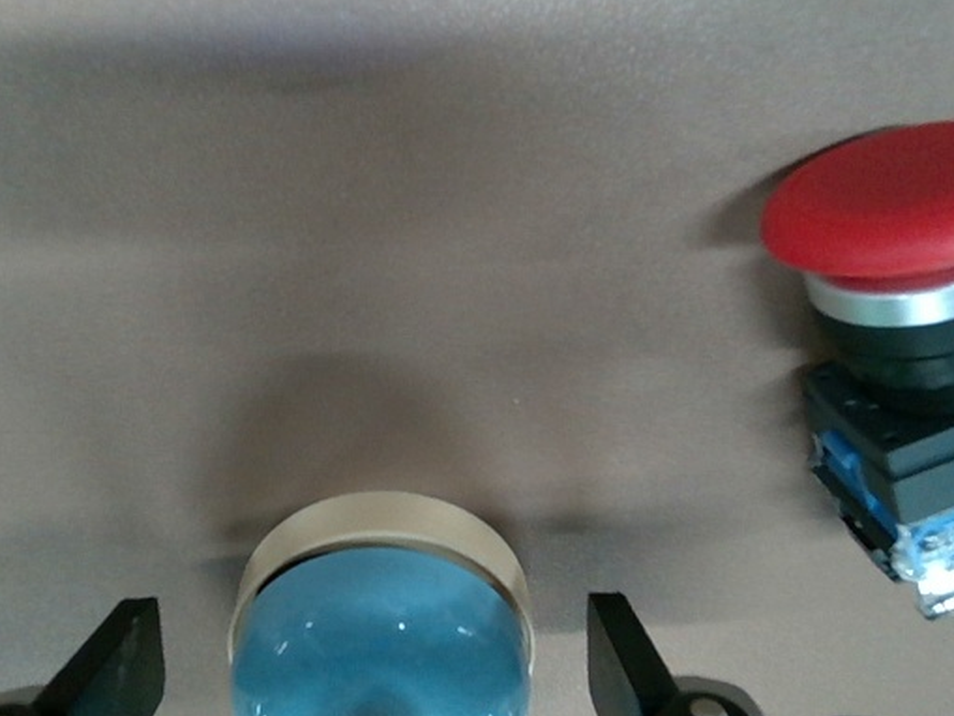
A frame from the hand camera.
* **hand lateral shift for the red push-button near column 915, row 362 (centimetres):** right by 8.2
* **the red push-button near column 915, row 362 vertical alignment error from the gripper's centerline, hand camera (centimetres):** up by 6.4
* **the red push-button near column 915, row 362 observed depth (centimetres):** 10.5
